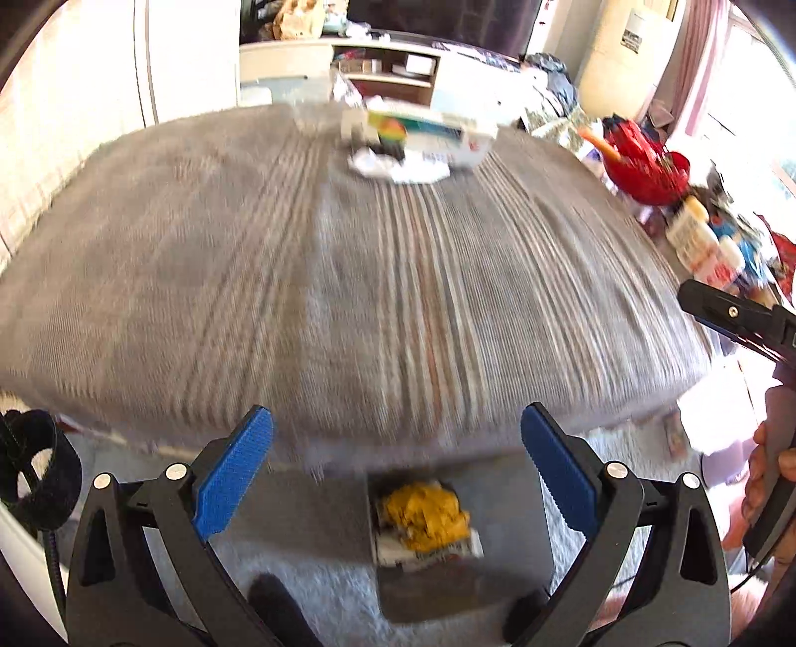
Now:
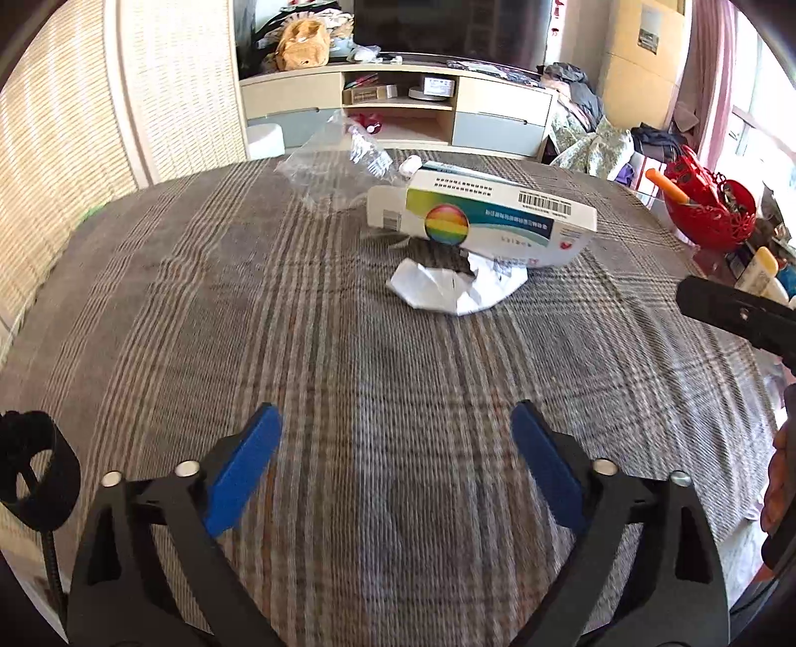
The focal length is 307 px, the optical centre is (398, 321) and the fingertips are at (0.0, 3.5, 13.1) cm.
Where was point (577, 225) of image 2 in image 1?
[480, 132]
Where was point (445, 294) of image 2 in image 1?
[385, 169]
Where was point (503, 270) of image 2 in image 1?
[429, 161]
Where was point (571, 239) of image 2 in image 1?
[478, 145]
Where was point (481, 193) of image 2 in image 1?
[416, 113]
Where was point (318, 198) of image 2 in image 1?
[307, 121]
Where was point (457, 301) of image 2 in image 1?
[393, 172]
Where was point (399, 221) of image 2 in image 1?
[361, 131]
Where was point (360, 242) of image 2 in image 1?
[335, 146]
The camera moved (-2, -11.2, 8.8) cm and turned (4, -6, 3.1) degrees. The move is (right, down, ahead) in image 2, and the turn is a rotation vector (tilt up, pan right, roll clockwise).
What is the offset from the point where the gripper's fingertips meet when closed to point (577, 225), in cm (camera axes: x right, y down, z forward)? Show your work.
In image 1: (480, 132)
Lens distortion: too large to triangulate
Depth by eye ≈ 17.3 cm
Right of the camera ≈ 11.9 cm
Down from the camera ≈ -6.4 cm
Offset = (right, down, depth) − fingertips = (11.9, -6.4, 17.3) − (0.0, 3.5, 13.1) = (11.9, -9.9, 4.2) cm
Would the fingertips close on that exact spot? no
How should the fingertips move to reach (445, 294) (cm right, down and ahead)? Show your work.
In image 1: (385, 169)
Lens distortion: too large to triangulate
Depth by eye ≈ 19.4 cm
Right of the camera = (x − centre x) × depth / focal length = (445 − 398) × 19.4 / 307 = 3.0 cm
Down from the camera = (y − centre y) × depth / focal length = (294 − 321) × 19.4 / 307 = -1.7 cm
Offset = (right, down, depth) − fingertips = (3.0, -1.7, 19.4) − (0.0, 3.5, 13.1) = (3.0, -5.2, 6.3) cm
Would the fingertips close on that exact spot? no
